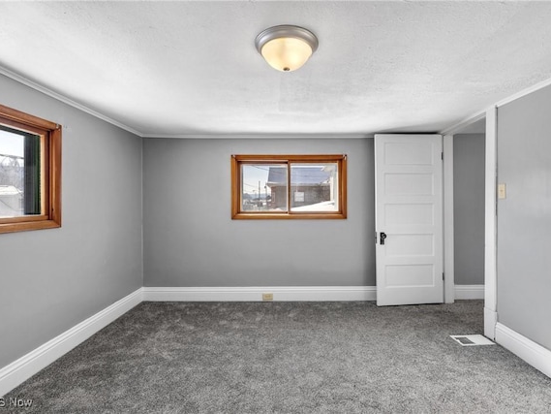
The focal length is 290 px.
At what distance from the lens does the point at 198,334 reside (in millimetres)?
3033

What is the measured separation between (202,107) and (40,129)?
134 centimetres

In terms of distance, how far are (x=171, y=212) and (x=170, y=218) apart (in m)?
0.08

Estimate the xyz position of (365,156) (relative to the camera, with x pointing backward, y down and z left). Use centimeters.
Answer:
(-400, -69, -125)

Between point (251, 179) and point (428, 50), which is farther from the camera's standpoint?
point (251, 179)

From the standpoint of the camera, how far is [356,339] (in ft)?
9.27

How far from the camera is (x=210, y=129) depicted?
3.70 meters

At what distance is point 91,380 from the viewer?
2.27 meters

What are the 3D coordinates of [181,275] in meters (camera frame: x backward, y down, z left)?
(-4.12, 0.95, 1.29)

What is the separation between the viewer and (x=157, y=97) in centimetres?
259

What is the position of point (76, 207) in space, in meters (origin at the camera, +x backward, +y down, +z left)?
(-2.90, 0.00, 1.90)

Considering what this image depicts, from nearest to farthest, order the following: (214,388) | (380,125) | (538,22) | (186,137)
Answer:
(538,22)
(214,388)
(380,125)
(186,137)

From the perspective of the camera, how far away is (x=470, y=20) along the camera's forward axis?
141 cm

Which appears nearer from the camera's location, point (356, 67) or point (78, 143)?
point (356, 67)

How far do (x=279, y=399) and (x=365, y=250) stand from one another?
248 centimetres

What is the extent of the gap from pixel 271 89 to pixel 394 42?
1.01 m

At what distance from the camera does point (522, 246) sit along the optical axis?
2389 mm

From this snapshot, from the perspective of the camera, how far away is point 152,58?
1868 millimetres

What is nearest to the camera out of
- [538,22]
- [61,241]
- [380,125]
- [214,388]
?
[538,22]

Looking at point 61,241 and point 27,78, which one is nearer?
point 27,78

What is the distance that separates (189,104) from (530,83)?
2823mm

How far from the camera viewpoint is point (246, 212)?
13.8 ft

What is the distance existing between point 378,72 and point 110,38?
1.65 metres
